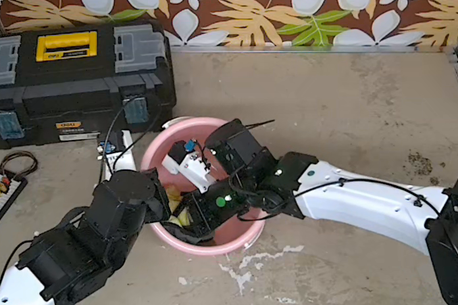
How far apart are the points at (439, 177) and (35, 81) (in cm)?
84.5
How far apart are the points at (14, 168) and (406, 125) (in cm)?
85.6
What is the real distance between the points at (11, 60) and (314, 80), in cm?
68.6
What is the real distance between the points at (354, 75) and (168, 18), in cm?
48.1
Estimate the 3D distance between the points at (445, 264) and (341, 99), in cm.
69.2
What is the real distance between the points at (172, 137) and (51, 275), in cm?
30.8
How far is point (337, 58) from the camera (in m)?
1.229
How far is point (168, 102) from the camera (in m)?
0.996
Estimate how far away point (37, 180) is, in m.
1.001
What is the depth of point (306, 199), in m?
0.601
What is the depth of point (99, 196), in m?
0.554
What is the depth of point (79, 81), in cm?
94.5
